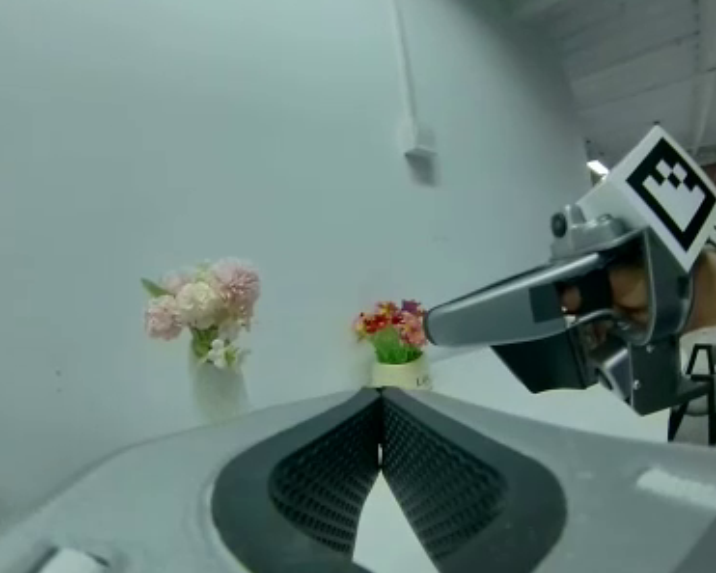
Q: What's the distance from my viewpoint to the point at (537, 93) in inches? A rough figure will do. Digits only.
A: 48
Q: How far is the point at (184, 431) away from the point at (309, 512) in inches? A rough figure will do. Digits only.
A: 18
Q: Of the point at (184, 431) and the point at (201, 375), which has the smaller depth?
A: point at (201, 375)
